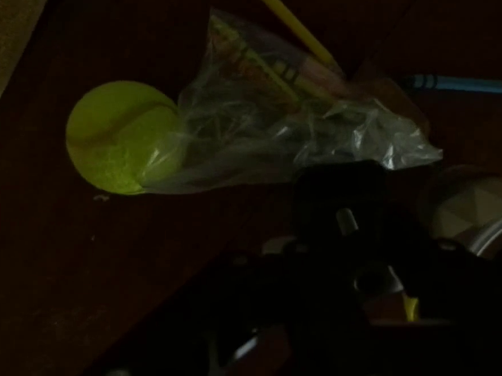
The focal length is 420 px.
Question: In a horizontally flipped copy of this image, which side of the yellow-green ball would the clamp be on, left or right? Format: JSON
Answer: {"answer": "left"}

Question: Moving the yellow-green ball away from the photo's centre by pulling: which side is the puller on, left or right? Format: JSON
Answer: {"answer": "left"}

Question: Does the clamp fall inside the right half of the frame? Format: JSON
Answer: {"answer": "yes"}

